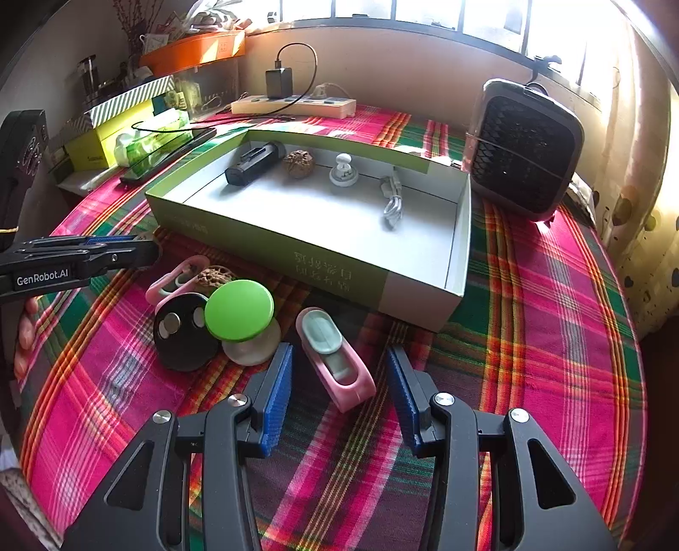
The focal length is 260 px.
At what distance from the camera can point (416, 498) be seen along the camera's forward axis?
0.09 m

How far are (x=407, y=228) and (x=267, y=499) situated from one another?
195 mm

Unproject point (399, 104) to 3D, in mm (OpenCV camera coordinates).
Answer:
(132, -386, 453)

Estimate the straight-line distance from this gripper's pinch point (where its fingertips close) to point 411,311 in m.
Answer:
0.04

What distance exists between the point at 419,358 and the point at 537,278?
0.14 m

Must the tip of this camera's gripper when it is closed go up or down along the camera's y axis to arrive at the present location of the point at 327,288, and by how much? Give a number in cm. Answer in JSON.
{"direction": "up", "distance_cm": 3.5}

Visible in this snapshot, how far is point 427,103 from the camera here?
0.43 m

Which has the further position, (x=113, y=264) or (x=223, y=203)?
(x=223, y=203)

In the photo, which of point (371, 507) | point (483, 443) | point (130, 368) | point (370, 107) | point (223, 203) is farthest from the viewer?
point (370, 107)

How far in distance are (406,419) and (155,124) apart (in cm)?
50.3

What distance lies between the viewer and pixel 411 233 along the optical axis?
189 millimetres

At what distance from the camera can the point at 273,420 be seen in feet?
0.25

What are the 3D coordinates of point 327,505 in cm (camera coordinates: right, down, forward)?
(-0.4, 9.6, 8.3)

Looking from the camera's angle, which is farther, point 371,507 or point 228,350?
point 228,350

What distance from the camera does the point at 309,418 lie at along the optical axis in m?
0.11

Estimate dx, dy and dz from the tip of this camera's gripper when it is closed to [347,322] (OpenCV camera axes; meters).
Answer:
(0.004, -0.016, 0.014)

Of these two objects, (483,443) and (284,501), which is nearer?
(483,443)

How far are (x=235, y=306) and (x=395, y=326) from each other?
0.09 metres

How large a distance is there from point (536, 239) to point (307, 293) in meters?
0.23

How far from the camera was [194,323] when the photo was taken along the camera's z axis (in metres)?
0.12

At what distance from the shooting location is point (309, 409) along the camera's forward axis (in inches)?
4.45

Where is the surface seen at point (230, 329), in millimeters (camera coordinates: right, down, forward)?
(-46, 20, 105)

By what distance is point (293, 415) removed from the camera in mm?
111

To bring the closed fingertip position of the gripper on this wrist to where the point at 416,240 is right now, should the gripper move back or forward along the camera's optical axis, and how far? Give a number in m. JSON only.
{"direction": "forward", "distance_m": 0.055}

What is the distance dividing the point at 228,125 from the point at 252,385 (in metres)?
0.46

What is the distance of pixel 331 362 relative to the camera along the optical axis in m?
0.11

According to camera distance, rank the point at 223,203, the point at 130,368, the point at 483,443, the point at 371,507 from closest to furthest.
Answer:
the point at 483,443 < the point at 371,507 < the point at 130,368 < the point at 223,203
